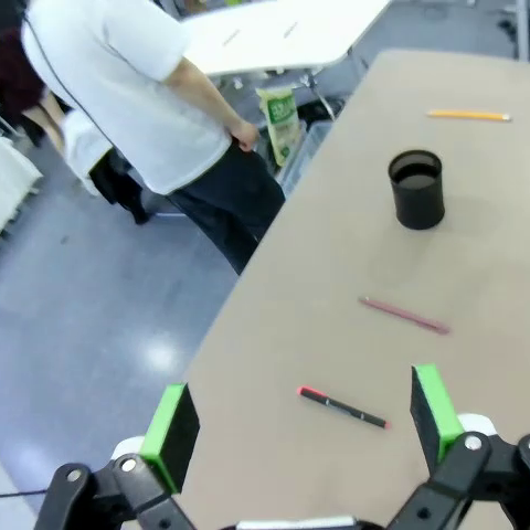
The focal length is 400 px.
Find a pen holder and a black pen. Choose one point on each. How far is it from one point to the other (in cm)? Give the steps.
Pen holder: at (413, 170), depth ≈ 60.6 cm
Black pen: at (308, 392), depth ≈ 53.8 cm
Offset across the image ≈ 36.9 cm
Depth offset = 60.6 - 53.8 = 6.8 cm
Total distance = √(offset across the image² + depth offset²) = √(36.9² + 6.8²) = 37.5 cm
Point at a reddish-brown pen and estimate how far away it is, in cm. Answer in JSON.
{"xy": [435, 326], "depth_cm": 53.2}
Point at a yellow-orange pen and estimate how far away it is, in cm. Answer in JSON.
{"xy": [465, 115], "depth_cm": 72.3}
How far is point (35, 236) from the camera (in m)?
2.923
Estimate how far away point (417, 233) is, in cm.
62.4
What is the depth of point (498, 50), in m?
2.258
